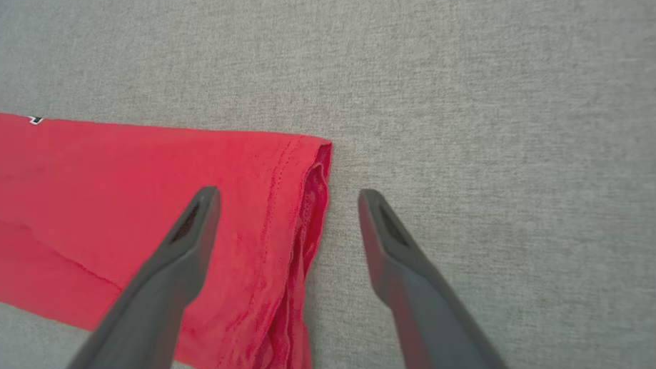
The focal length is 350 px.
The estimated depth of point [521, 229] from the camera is 155 mm.
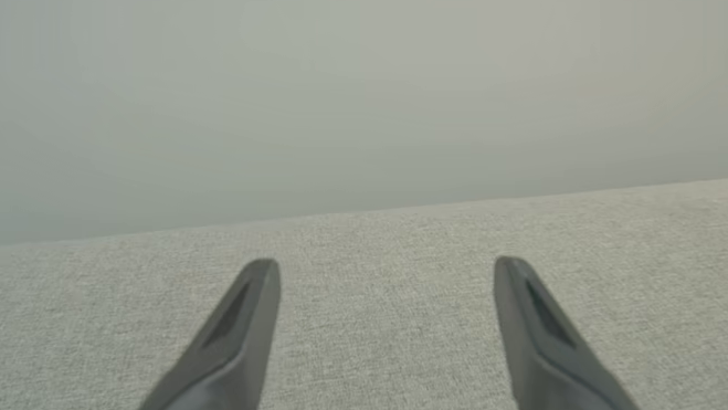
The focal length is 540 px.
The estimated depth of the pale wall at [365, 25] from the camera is 524 mm.
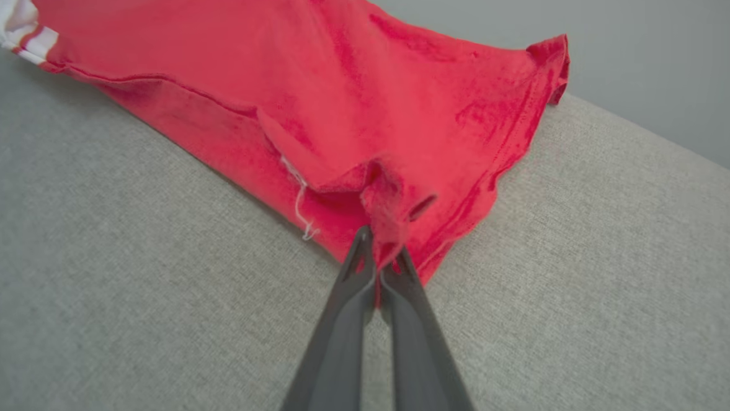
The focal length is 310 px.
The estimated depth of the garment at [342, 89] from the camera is 213 mm.
